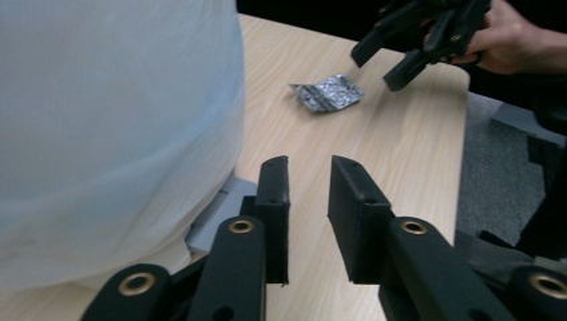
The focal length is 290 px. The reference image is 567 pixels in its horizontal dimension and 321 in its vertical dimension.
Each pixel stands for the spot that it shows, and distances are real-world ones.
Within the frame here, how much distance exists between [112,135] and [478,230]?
118.4cm

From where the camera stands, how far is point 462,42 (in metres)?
0.256

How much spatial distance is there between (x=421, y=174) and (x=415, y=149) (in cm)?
3.6

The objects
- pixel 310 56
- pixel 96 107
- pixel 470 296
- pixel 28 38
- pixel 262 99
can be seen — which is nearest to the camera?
pixel 470 296

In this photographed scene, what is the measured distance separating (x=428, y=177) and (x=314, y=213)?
0.126 m

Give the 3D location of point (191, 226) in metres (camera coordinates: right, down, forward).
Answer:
(-0.070, 0.050, 0.220)

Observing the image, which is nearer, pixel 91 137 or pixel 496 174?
pixel 91 137

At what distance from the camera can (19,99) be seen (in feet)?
0.282

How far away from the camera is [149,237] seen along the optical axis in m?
0.152

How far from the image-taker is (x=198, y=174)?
0.157 m

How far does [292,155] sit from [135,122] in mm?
206

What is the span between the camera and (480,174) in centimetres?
115.5

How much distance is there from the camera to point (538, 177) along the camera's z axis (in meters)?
1.149

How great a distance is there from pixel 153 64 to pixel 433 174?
28.0 cm

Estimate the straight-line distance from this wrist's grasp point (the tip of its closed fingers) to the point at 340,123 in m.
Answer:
0.244

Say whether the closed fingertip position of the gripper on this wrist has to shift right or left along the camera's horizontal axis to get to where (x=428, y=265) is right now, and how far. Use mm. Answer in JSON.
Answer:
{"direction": "right", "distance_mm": 19}

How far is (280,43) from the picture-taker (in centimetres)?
46.6

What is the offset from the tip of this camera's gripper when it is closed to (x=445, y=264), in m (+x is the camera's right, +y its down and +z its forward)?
(0.023, 0.013, -0.056)

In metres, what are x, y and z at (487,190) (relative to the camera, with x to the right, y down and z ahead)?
(0.781, 0.115, 1.105)

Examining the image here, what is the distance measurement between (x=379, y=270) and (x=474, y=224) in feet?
3.781

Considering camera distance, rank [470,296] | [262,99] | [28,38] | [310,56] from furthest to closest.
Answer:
[310,56], [262,99], [28,38], [470,296]

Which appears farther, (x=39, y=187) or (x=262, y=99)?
(x=262, y=99)

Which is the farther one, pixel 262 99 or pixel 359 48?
pixel 262 99

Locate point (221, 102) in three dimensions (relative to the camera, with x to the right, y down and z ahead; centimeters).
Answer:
(-3.3, -3.1, 15.4)

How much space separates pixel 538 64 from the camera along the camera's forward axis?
1.026 ft

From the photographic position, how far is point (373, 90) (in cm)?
38.9

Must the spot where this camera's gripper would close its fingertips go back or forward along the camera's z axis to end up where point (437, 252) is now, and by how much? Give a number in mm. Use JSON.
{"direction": "back", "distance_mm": 52}
